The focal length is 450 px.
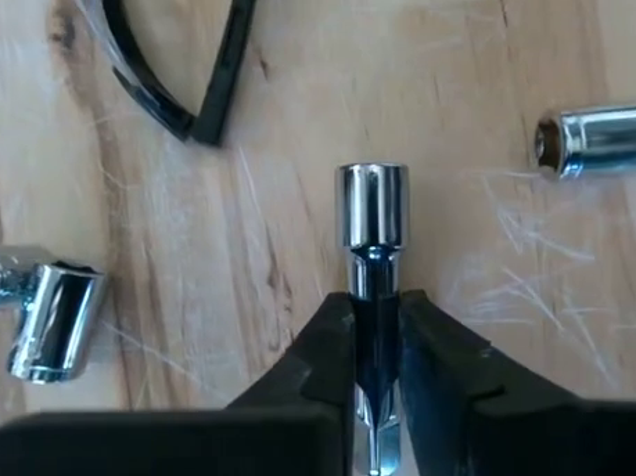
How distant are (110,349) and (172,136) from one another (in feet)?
0.183

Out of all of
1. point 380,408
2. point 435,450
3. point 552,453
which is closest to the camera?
point 552,453

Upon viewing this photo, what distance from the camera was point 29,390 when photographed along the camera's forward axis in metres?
0.114

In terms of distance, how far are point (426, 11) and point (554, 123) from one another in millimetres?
42

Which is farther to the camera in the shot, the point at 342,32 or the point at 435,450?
the point at 342,32

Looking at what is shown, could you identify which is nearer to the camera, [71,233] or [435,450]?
[435,450]

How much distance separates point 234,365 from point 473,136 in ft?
0.268

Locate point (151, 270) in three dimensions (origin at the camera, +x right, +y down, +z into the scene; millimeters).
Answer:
(-42, 8, 113)

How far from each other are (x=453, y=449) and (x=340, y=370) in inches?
0.80

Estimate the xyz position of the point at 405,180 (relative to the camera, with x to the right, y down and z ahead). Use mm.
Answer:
(19, -13, 99)

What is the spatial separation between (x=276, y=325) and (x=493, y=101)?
3.03 inches

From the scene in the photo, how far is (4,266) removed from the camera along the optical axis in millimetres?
98

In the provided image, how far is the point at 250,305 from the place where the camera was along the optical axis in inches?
4.39

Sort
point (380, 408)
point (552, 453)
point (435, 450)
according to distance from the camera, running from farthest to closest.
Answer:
point (380, 408) > point (435, 450) > point (552, 453)

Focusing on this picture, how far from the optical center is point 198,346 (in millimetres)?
112

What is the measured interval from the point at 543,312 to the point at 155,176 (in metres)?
0.101

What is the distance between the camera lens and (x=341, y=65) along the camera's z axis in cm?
11.1

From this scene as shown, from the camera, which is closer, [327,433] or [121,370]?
[327,433]

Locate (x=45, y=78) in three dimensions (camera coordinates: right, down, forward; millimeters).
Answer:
(-70, -41, 116)

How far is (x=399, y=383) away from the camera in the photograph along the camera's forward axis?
10.2 cm

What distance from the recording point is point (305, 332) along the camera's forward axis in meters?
0.080

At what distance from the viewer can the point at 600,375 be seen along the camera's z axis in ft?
0.348

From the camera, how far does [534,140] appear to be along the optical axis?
108mm
